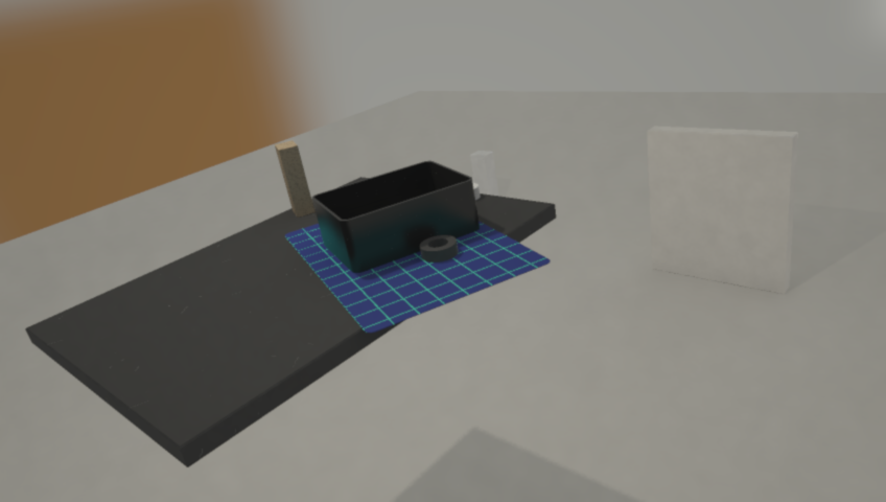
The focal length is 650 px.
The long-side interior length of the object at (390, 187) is 21.8 centimeters.
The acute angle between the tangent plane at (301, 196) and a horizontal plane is 90 deg.
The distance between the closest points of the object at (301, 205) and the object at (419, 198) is 16.7 centimeters.
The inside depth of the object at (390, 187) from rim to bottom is 8.2 centimeters.
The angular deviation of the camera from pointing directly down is 66 deg.
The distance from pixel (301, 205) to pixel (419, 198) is 35.9 centimeters.
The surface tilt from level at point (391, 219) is 90 deg.
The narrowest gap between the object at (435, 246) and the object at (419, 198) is 0.6 centimeters.
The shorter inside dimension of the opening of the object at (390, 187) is 16.0 centimeters.
